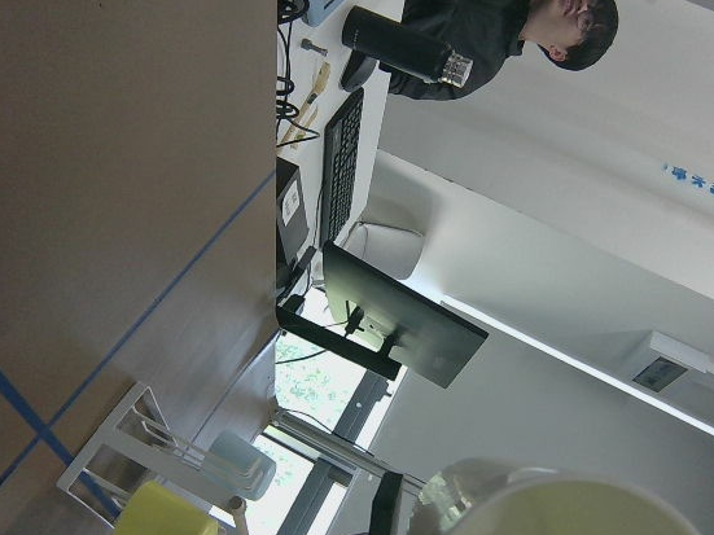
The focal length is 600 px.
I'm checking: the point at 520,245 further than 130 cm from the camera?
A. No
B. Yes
B. Yes

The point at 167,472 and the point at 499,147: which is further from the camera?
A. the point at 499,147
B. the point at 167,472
A. the point at 499,147

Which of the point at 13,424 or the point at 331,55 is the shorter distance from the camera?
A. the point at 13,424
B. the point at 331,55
A. the point at 13,424

